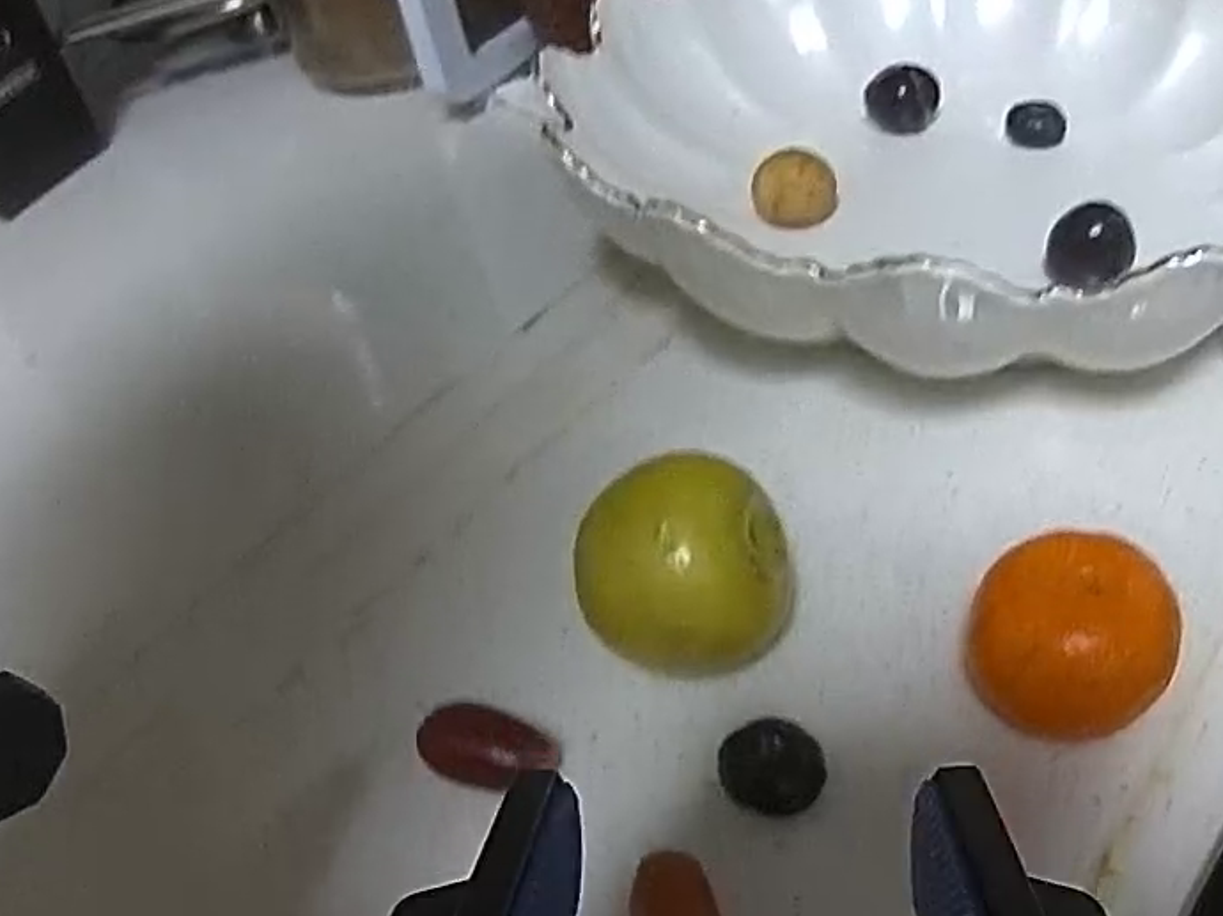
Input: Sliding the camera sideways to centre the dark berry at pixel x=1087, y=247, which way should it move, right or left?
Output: Right.
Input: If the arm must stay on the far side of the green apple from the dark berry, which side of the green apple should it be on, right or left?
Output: Left.
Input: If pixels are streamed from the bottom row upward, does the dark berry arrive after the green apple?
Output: Yes.
